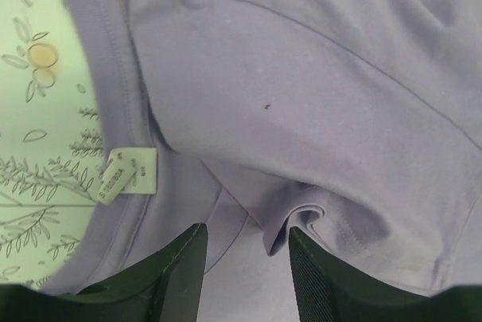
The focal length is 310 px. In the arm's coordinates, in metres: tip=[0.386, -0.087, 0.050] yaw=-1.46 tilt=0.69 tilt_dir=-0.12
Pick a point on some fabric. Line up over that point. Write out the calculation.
Fabric: at (52, 155)
Where the gripper would land: (234, 212)
Offset right in the image ≈ -0.096 m
Offset up in the image ≈ 0.035 m
Image right, in the arm's axes = (cos(yaw), sin(yaw)) = (cos(-1.46), sin(-1.46)) = (0.111, -0.994)
Image up, in the arm's axes = (-sin(yaw), cos(yaw)) = (0.994, 0.111)
Move = offset right · image right + offset up · image up = -0.096 · (0.111, -0.994) + 0.035 · (0.994, 0.111) = (0.024, 0.099) m
Target = tip + move = (0.386, -0.087) + (0.024, 0.099) = (0.410, 0.012) m
Distance to move = √(0.024² + 0.099²) = 0.102 m
Lined up to begin with (within 0.02 m)? 0.102 ≥ 0.02, so no
